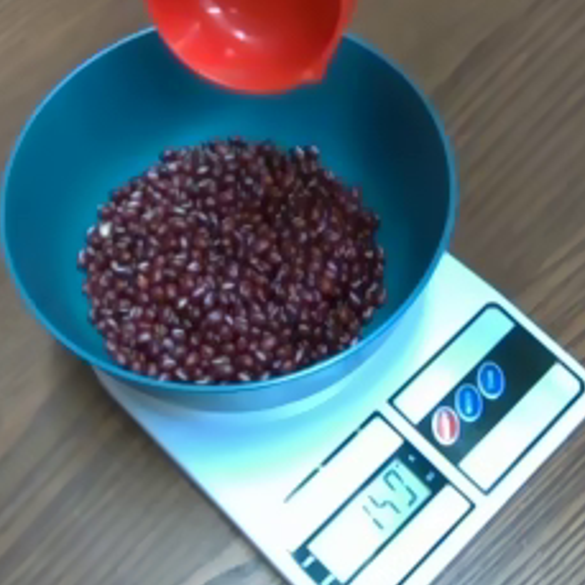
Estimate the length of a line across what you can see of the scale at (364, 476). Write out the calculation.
Physical span ≈ 15.0 cm
Opposite edges: (227, 518), (471, 274)
Apparent span = √((471 − 227)² + (518 − 274)²) = 345 px
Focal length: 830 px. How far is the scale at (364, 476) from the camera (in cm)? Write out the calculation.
Distance = focal length × physical span ÷ apparent span = 830 × 15.0 ÷ 345 = 36.1 cm
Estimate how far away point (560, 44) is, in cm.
45.4
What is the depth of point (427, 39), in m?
0.46
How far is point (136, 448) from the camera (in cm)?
36.8
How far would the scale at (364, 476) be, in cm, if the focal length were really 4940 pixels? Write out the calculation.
Distance = focal length × physical span ÷ apparent span = 4940 × 15.0 ÷ 345 = 214.8 cm
